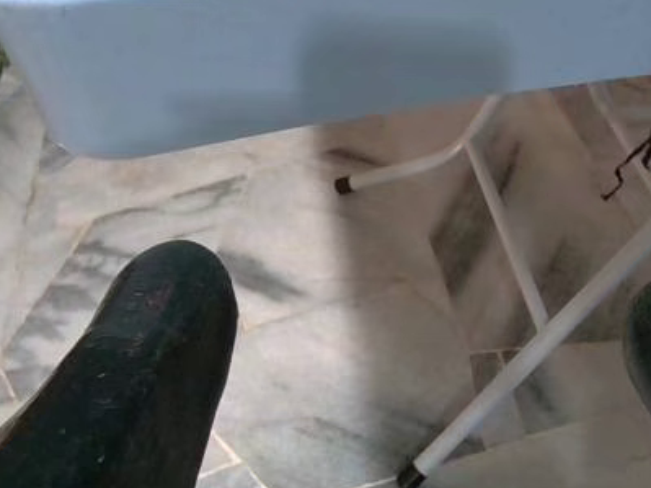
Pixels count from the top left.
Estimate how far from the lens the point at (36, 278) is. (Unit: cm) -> It's about 100.8 cm away.
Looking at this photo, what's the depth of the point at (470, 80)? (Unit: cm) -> Its depth is about 14.0 cm.
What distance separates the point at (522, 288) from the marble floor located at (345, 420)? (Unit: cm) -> Approximately 27.2 cm.
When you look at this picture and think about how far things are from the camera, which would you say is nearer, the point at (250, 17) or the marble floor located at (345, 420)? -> The nearer one is the point at (250, 17).
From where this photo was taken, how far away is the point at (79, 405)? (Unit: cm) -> That's 6.5 cm.
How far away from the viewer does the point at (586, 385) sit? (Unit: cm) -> Approximately 77.4 cm.
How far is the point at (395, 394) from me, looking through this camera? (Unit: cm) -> Looks like 80.1 cm.
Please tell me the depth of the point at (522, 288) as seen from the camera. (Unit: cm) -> It's about 78.3 cm away.
